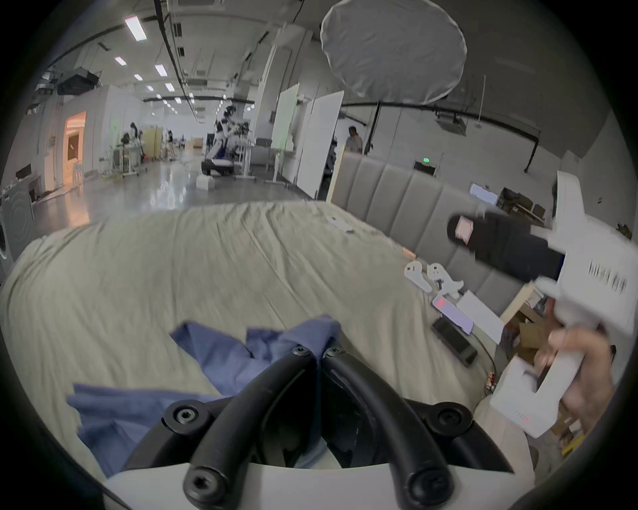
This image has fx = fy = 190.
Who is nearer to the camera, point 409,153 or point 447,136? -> point 447,136
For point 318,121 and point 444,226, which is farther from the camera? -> point 318,121
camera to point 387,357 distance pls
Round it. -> 33 cm
